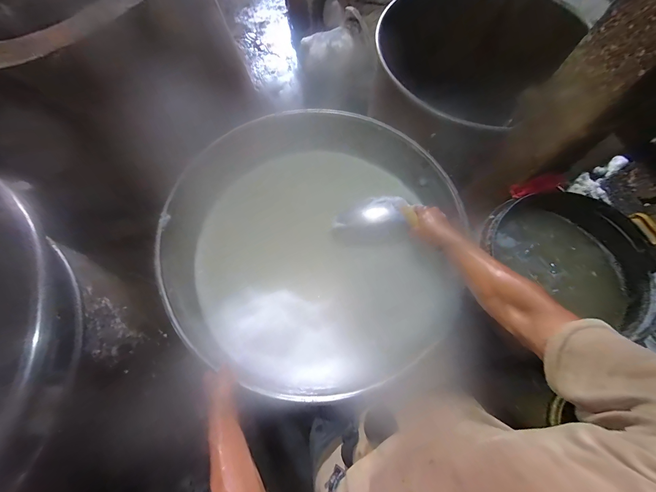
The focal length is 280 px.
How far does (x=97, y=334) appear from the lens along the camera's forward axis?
66.6 cm

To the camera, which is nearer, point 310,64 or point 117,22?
point 117,22

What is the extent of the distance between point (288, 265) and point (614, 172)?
2.037m

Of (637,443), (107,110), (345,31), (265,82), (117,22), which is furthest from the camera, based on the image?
(265,82)

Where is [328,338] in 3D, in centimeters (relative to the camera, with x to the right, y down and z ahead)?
(0.1, 25.2, 76.2)

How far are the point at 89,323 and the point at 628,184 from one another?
257.4cm

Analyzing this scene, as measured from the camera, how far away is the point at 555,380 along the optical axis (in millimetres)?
301

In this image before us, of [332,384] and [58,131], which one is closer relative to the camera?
[332,384]

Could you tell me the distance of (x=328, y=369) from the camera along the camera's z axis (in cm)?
70.2

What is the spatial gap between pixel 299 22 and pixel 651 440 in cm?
265.4

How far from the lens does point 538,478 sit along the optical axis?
0.705ft

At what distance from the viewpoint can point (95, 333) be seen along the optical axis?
2.170 feet

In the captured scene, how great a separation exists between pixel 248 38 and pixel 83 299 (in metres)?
2.146

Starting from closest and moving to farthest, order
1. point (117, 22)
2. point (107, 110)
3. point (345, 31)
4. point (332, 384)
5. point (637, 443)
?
1. point (637, 443)
2. point (332, 384)
3. point (117, 22)
4. point (107, 110)
5. point (345, 31)

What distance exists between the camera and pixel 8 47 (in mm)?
779

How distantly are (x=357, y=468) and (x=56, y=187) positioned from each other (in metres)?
1.300

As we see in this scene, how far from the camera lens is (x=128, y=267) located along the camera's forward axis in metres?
1.162

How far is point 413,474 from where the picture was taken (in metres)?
0.302

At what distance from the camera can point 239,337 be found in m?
0.761

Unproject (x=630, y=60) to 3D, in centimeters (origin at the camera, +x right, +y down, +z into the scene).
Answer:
(53.2, -32.6, 49.2)

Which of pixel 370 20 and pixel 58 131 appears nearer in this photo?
pixel 58 131

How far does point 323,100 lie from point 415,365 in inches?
67.27

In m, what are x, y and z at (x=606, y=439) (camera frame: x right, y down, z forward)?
(0.215, 0.149, 0.215)
